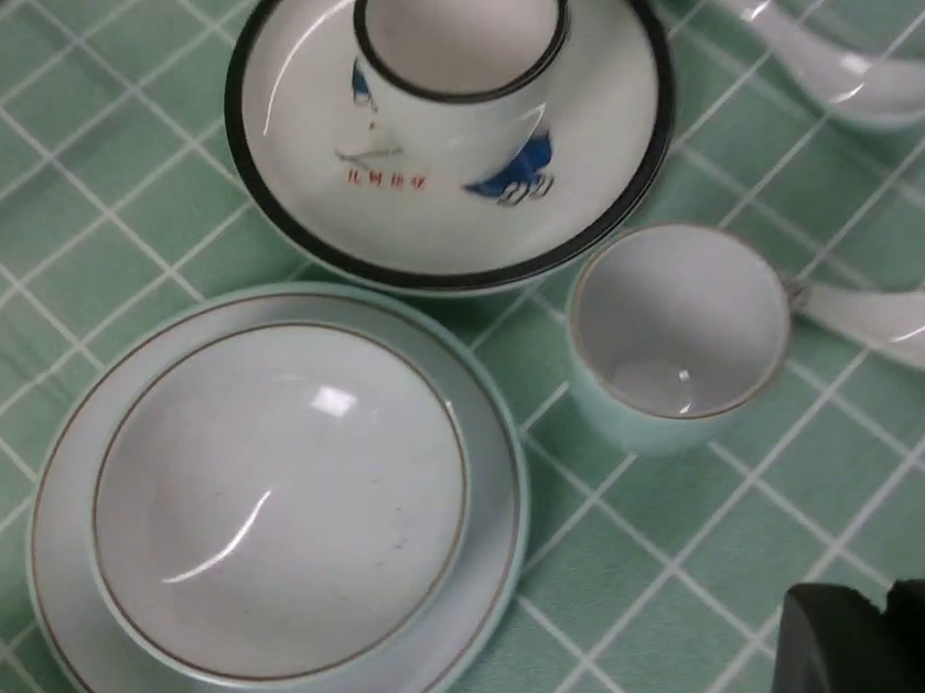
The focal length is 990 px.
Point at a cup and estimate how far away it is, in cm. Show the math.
Position in the image: (456, 50)
Edge pixels: (369, 90), (547, 90)
Apparent span = 547 - 369 = 178 px
Physical span ~ 6.4 cm
Depth = focal length * physical span / apparent span = 990 * 6.4 / 178 = 35.6 cm
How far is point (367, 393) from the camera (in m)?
0.36
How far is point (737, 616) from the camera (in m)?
0.37
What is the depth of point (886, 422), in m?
0.40
